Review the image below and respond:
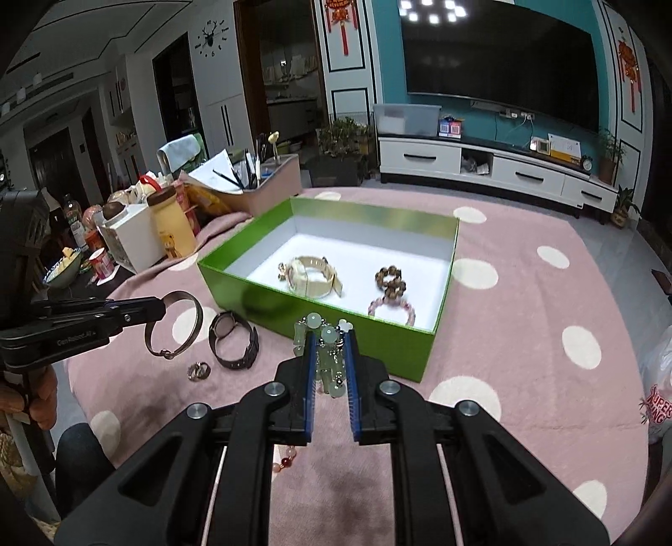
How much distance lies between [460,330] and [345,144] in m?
1.96

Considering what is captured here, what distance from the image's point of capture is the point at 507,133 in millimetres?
1453

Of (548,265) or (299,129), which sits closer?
(548,265)

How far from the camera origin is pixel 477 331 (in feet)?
0.82

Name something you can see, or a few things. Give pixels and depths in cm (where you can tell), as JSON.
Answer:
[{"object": "pale watch", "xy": [313, 275]}, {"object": "green beads", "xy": [328, 349], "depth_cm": 12.4}]

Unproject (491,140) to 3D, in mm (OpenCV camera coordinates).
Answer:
(1228, -1017, 1526)

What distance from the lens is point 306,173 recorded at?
2357mm

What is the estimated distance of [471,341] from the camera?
24.2 cm

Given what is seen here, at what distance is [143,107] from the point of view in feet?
7.54

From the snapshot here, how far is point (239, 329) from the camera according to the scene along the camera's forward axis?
29.5 centimetres

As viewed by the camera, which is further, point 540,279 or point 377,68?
point 377,68

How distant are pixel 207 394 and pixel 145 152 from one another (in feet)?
12.85

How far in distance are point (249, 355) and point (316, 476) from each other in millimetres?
137

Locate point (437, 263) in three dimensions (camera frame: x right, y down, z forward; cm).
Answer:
(15.0, -1.3, 35.0)

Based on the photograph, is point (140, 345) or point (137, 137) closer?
point (140, 345)

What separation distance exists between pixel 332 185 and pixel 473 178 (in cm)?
104.5

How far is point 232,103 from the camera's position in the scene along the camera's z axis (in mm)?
2216

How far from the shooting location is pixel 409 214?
0.34m
